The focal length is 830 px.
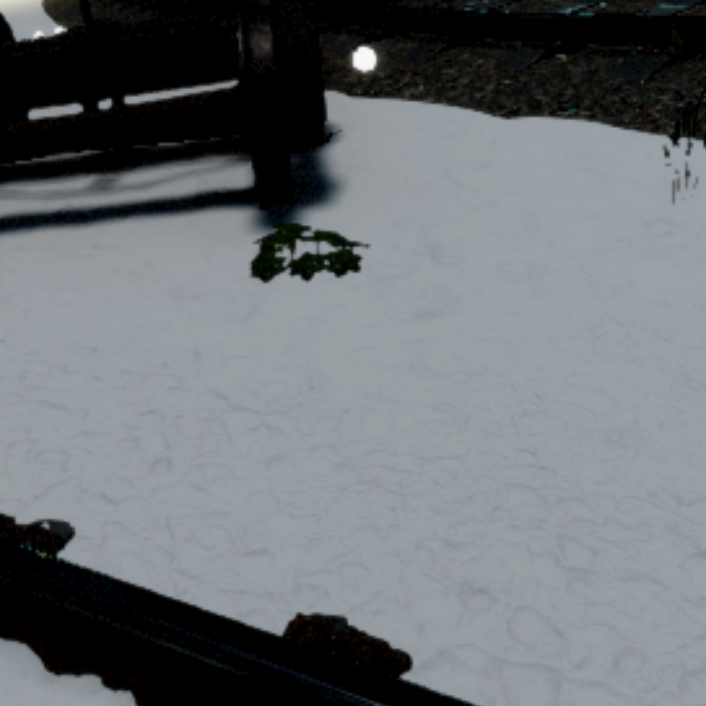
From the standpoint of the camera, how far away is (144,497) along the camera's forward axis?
2161 mm

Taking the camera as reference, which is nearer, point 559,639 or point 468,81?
point 559,639

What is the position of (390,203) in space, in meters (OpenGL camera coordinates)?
(0.16, 0.73, -4.03)

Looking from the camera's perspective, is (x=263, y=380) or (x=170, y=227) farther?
(x=170, y=227)

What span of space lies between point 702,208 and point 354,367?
1.75m

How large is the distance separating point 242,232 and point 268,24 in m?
0.97

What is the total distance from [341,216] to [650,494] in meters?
2.08

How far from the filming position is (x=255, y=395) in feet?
8.93

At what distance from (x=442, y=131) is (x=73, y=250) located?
2.30 meters

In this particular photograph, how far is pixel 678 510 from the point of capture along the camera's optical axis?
7.15 ft

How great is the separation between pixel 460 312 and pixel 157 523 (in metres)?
1.45

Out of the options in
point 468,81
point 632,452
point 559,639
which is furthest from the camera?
point 468,81

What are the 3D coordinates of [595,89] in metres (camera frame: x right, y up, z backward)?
(1.39, 1.58, -5.12)

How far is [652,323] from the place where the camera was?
2947 mm

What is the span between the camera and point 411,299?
10.4 feet

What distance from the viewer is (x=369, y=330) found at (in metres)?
3.03

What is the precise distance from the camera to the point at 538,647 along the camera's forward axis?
176 centimetres

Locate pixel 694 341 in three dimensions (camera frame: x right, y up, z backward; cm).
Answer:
(101, 6, -285)

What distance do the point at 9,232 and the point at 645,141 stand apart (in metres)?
3.30

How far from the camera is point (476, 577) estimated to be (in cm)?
192

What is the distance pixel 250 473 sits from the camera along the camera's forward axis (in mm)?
2286

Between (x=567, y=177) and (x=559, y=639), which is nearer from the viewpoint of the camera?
(x=559, y=639)

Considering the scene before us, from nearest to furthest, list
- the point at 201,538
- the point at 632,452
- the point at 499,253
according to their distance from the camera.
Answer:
the point at 201,538
the point at 632,452
the point at 499,253
